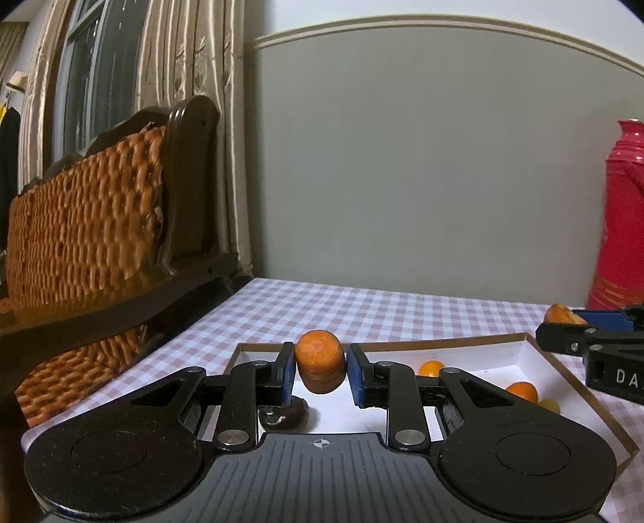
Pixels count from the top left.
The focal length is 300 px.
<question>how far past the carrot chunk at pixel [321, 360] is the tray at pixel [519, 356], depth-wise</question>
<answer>15.8 centimeters behind.</answer>
